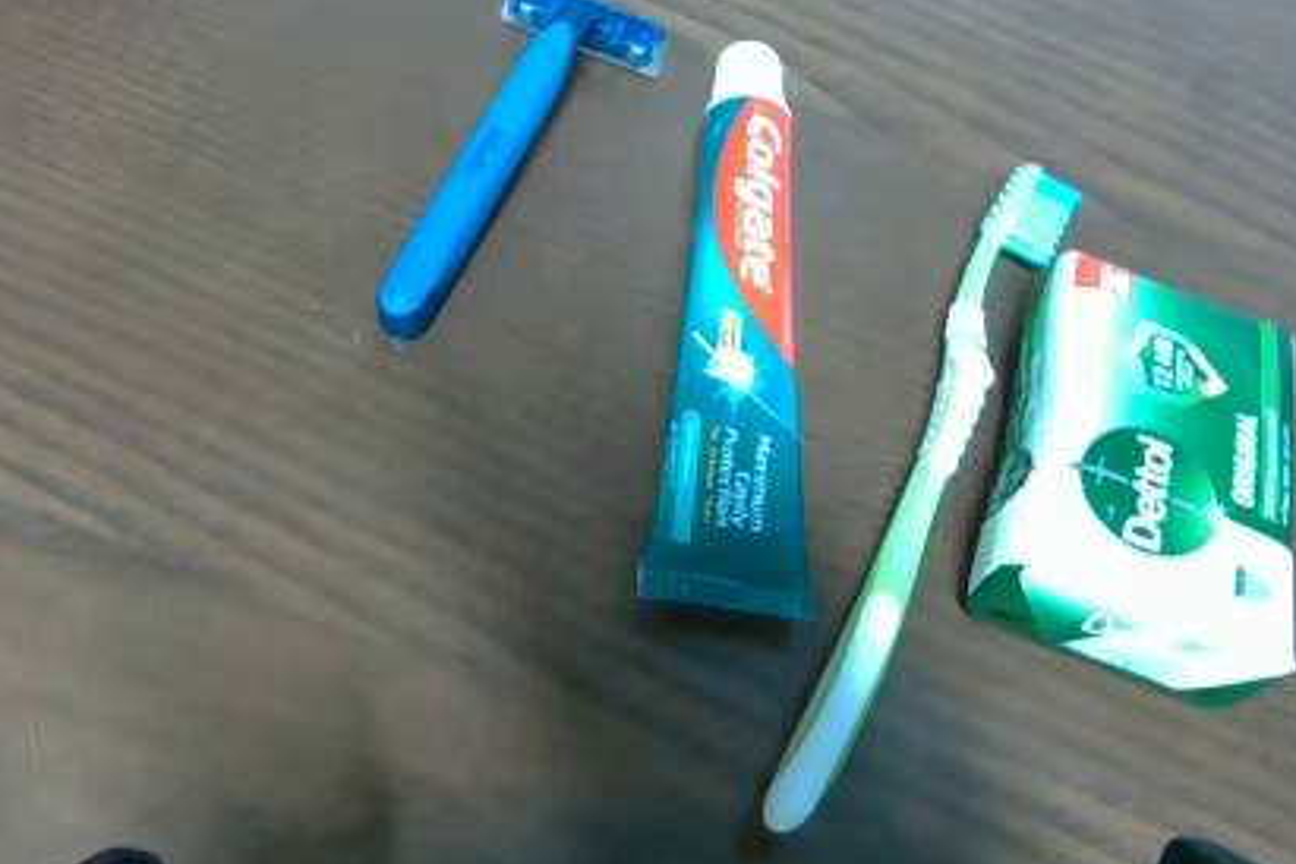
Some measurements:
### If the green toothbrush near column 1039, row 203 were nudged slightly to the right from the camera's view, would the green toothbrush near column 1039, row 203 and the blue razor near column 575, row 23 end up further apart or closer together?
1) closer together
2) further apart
2

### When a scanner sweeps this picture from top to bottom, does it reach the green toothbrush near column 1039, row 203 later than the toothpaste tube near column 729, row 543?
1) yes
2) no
2

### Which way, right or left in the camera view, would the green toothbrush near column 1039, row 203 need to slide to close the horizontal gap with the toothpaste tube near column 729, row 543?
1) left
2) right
1

